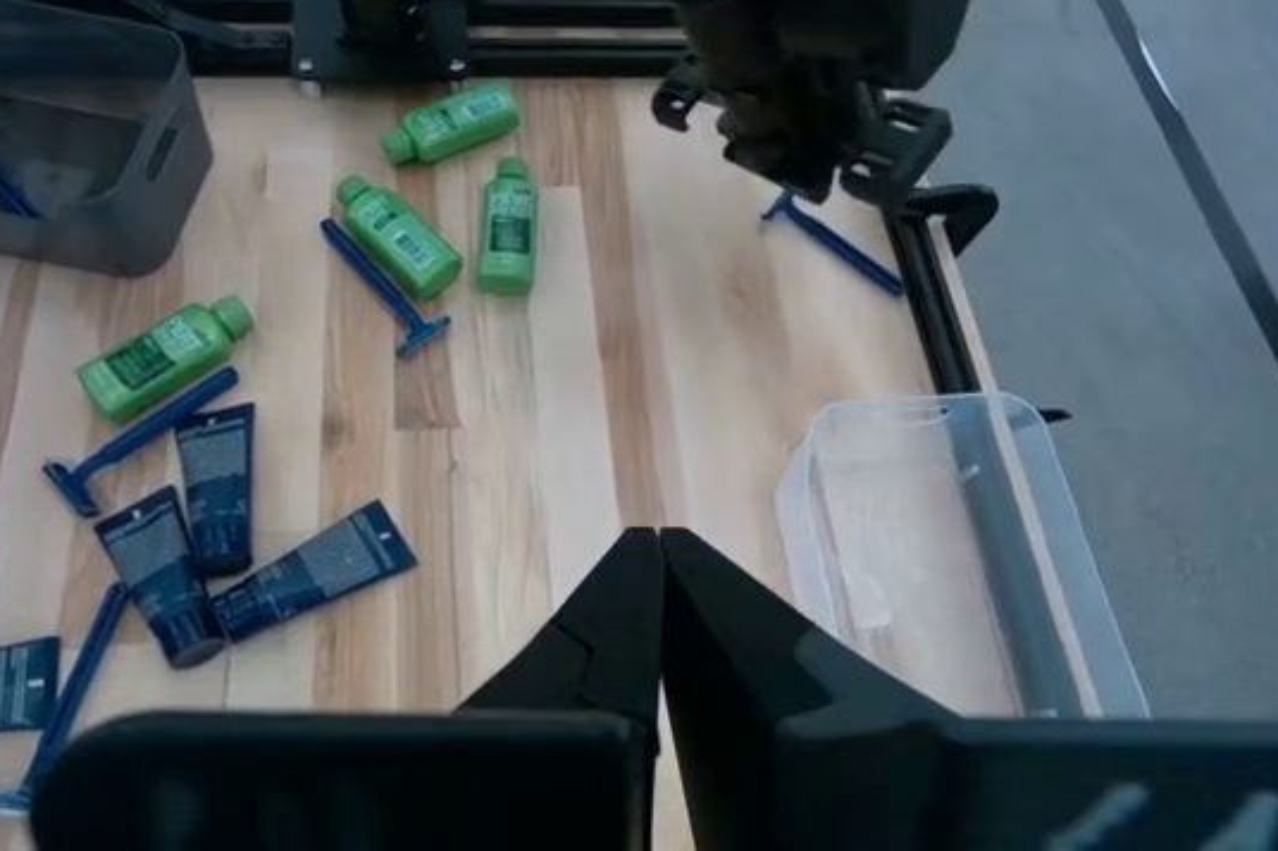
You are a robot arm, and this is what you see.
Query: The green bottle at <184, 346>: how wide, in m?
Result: 0.038 m.
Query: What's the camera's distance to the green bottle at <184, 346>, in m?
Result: 0.456 m.
